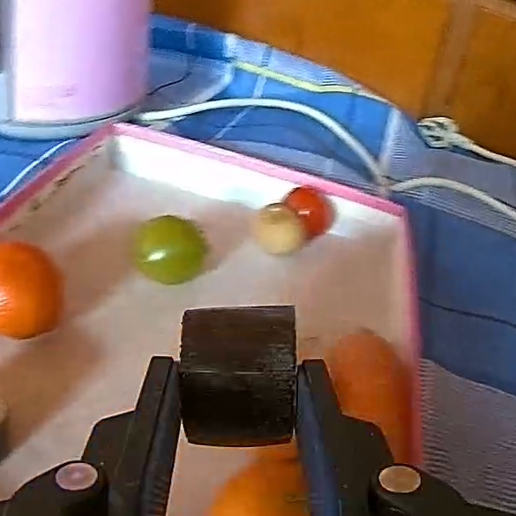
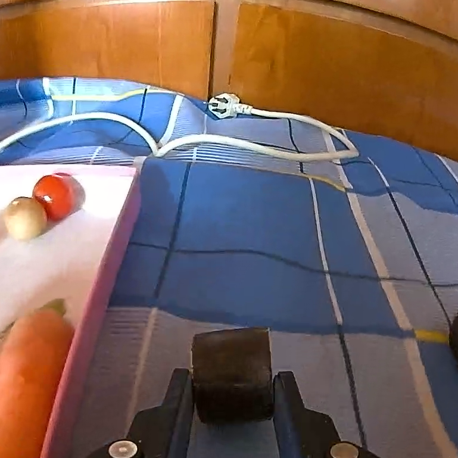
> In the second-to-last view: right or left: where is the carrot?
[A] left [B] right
B
